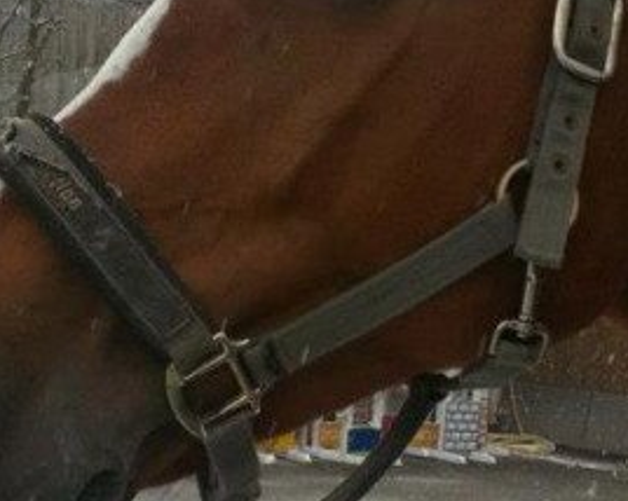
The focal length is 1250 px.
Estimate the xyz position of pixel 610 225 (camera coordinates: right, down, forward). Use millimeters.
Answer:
(340, -28, 1445)

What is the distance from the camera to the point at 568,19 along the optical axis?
139 cm

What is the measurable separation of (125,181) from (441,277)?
1.24 ft

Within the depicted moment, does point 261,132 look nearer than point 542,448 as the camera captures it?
Yes

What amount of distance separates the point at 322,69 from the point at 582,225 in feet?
1.14

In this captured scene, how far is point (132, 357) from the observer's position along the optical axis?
56.0 inches

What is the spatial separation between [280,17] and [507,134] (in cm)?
29

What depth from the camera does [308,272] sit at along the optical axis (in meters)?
1.45

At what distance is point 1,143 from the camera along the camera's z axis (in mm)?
1463

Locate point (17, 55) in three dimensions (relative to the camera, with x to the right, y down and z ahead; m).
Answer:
(-3.83, -2.52, 16.18)

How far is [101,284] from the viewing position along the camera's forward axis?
1399 millimetres

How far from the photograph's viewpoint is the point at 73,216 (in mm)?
1400

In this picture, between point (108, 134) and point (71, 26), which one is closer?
point (108, 134)

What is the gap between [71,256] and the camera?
1.41 metres

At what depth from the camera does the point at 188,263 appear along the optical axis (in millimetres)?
1437

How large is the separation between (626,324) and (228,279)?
1.83 ft

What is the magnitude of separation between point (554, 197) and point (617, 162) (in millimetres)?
98

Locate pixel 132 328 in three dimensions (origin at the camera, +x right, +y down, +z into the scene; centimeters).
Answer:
(-21, 9, 142)

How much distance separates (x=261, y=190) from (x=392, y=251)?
0.17 meters

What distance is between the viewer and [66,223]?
1398 millimetres
